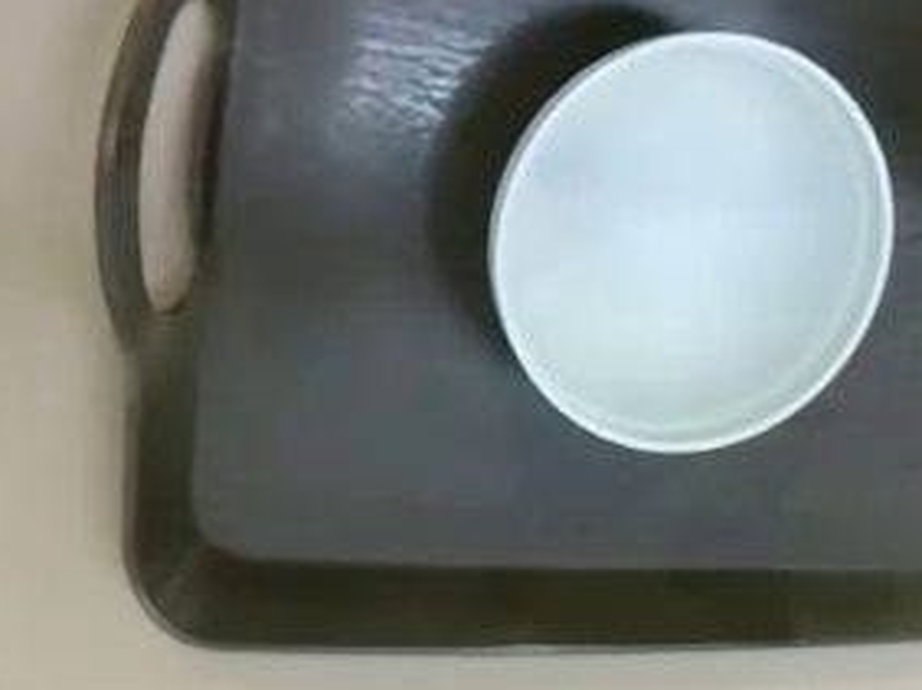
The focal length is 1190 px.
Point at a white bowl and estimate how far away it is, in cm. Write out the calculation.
Pixel: (694, 210)
Opposite edges: (691, 34), (691, 449)
Apparent span = 449 − 34 = 415 px
Physical span ≈ 12.6 cm
Distance from the camera = focal length × physical span ÷ apparent span = 1190 × 12.6 ÷ 415 = 36.1 cm
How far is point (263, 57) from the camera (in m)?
0.31
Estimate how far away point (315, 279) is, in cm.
34.3
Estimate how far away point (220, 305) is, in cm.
33.5
